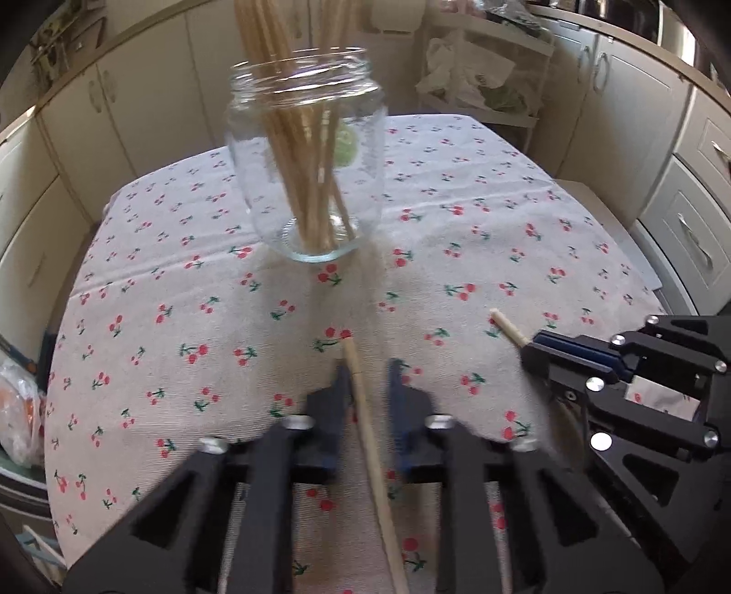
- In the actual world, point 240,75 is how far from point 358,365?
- about 14.8 centimeters
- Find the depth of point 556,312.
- about 14.8 centimeters
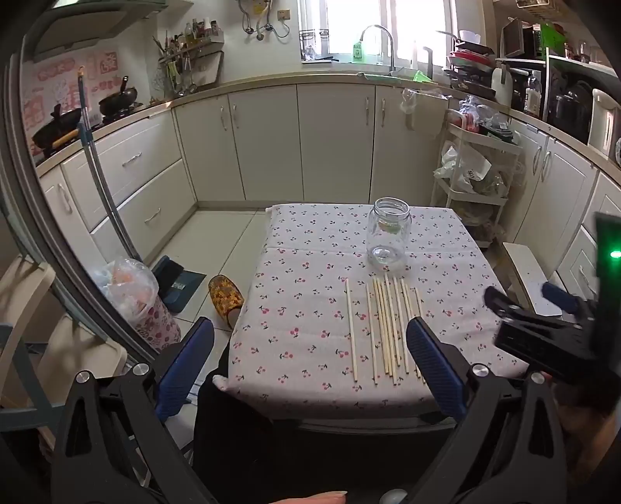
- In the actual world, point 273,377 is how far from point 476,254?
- about 50.7 centimeters
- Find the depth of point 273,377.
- about 29.7 centimeters
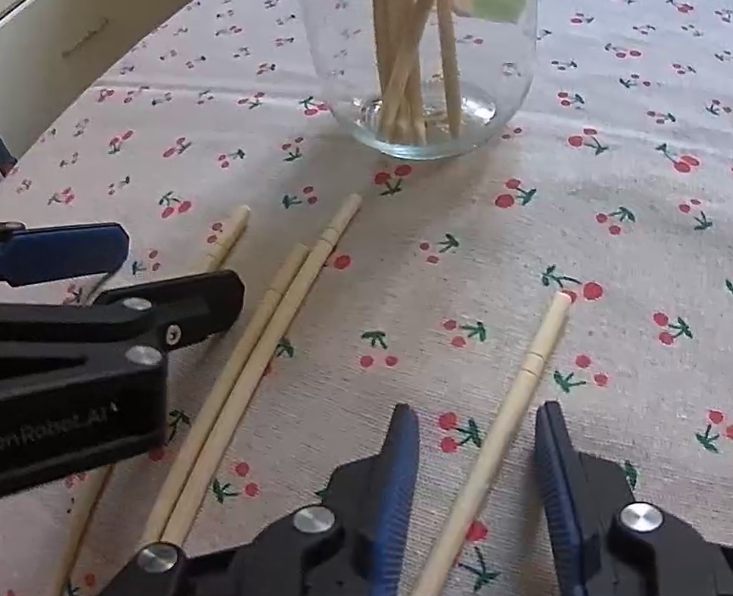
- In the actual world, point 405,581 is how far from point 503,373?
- about 6.1 centimeters
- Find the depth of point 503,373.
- about 13.7 centimeters
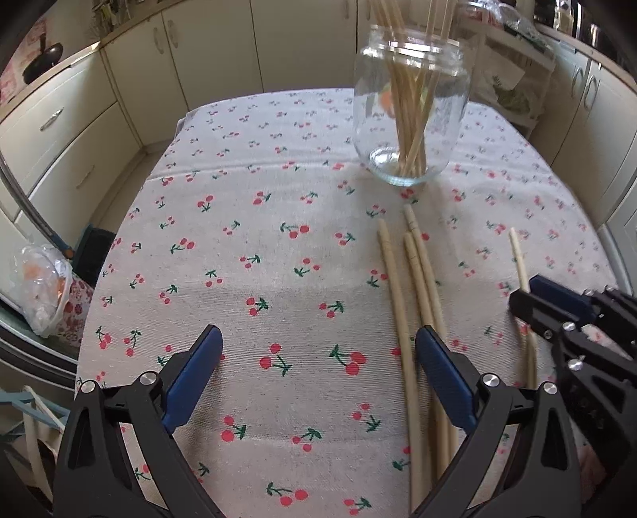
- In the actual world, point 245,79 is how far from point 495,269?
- about 105.2 centimeters
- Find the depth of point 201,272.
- about 14.4 centimeters
